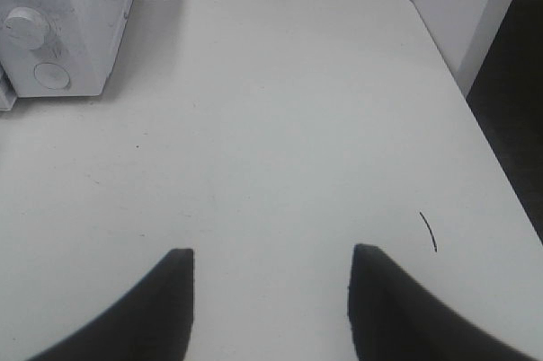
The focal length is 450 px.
* **tool tip to the microwave near [65, 18] along axis (cm):** 35.1
* **side shift to align with the microwave near [65, 18] (cm; count right as positive):** -18.7
* **TCP vertical move in camera frame for the microwave near [65, 18]:** up
